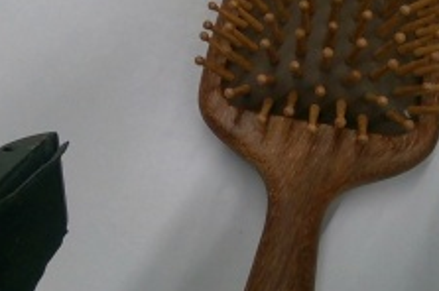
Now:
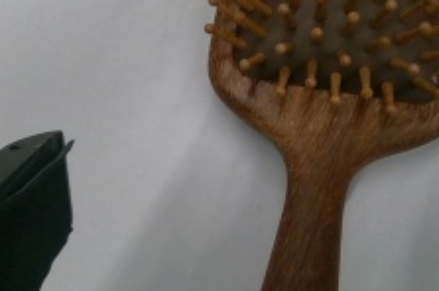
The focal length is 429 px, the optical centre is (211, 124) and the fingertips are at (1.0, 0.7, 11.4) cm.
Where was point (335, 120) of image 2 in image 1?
[314, 149]
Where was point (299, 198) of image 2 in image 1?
[277, 220]
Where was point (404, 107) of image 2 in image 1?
[378, 138]
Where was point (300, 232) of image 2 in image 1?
[277, 253]
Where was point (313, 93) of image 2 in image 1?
[294, 123]
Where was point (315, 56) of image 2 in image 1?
[296, 88]
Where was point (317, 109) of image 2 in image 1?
[297, 137]
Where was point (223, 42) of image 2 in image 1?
[213, 74]
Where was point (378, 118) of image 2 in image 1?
[354, 148]
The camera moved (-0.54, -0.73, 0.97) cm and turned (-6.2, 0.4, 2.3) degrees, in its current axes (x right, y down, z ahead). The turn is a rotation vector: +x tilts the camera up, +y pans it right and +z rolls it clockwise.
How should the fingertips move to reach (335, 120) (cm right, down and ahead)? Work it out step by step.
Same point in image 1: (314, 149)
Lens distortion: small
Without the rotation = (314, 149) rotated by (6.2, -0.4, -2.3) degrees = (311, 98)
Parallax in x = 311 − 335 = -24 px
Pixels from centre = 311 − 211 = 100 px
Depth = (focal length × move right − pixels from centre × move ahead) / parallax = (429 × (-0.54) − 100 × 0.97) / (-24) = (-231.66 − 97) / (-24) = -328.66 / (-24) = 13.7 cm
Right of the camera = (x − centre x) × depth / focal length = (335 − 211) × 13.7 / 429 = 4.0 cm
Down from the camera = (y − centre y) × depth / focal length = (120 − 124) × 13.7 / 429 = -0.1 cm
From the fingertips = (right, down, depth) − fingertips = (4.0, -0.1, 13.7) − (1.0, 0.7, 11.4) = (3.0, -0.8, 2.3) cm
Would the fingertips close on that exact spot? no
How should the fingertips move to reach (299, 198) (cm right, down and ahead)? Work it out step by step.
Same point in image 1: (277, 220)
Lens distortion: small
Without the rotation = (277, 220) rotated by (6.2, -0.4, -2.3) degrees = (276, 170)
Parallax in y = 170 − 198 = -28 px
Pixels from centre = 170 − 124 = 46 px
Depth = (focal length × move down − pixels from centre × move ahead) / parallax = (429 × (-0.73) − 46 × 0.97) / (-28) = (-313.17 − 44.62) / (-28) = -357.79 / (-28) = 12.8 cm
Right of the camera = (x − centre x) × depth / focal length = (299 − 211) × 12.8 / 429 = 2.6 cm
Down from the camera = (y − centre y) × depth / focal length = (198 − 124) × 12.8 / 429 = 2.2 cm
From the fingertips = (right, down, depth) − fingertips = (2.6, 2.2, 12.8) − (1.0, 0.7, 11.4) = (1.6, 1.5, 1.4) cm
Would the fingertips close on that exact spot? no
